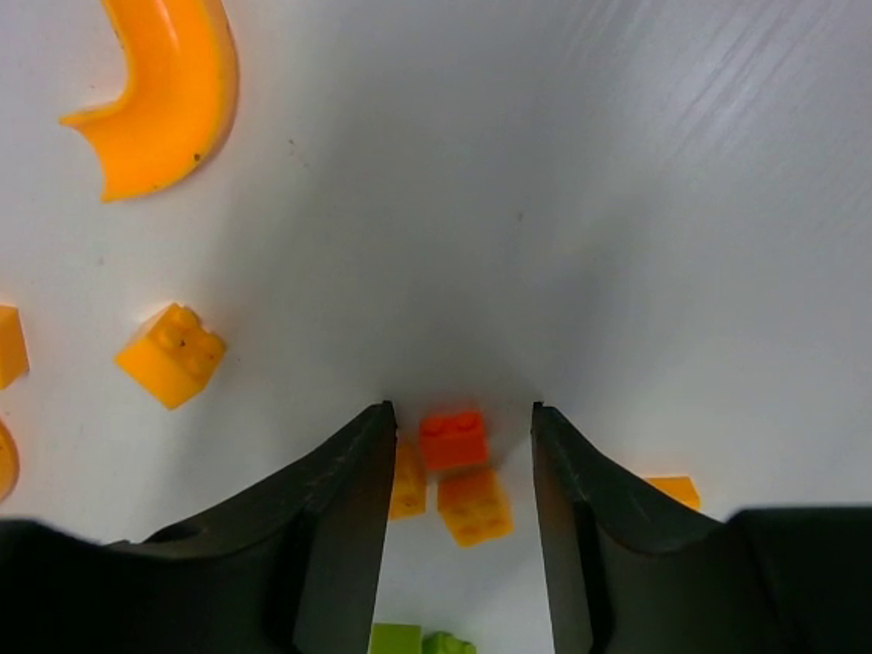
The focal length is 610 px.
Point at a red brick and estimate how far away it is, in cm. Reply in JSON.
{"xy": [453, 438], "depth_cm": 14.9}
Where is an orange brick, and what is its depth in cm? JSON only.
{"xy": [475, 506], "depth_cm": 15.8}
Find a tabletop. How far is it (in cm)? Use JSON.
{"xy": [730, 201], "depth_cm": 12.9}
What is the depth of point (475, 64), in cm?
11.2
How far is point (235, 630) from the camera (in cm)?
6.2
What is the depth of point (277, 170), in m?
0.120
